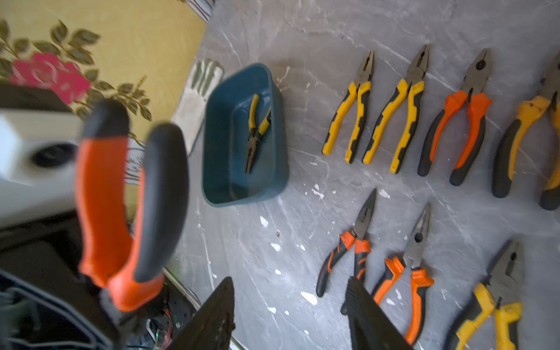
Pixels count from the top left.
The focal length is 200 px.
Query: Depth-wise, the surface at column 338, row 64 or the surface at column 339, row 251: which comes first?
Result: the surface at column 339, row 251
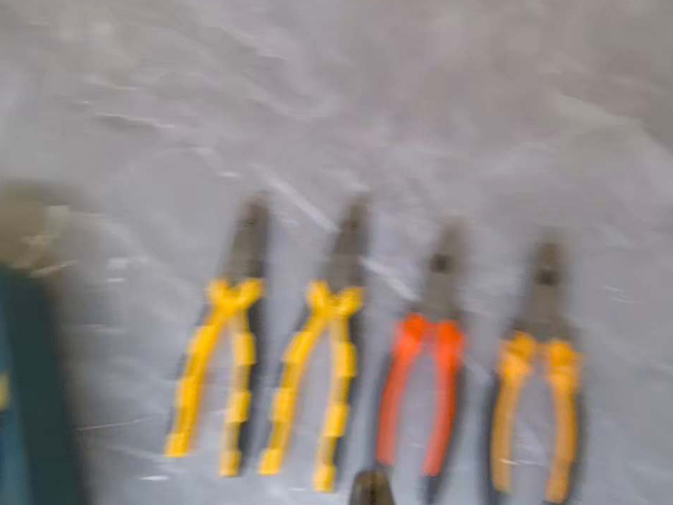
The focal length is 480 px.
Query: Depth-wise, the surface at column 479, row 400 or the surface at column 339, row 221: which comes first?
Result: the surface at column 479, row 400
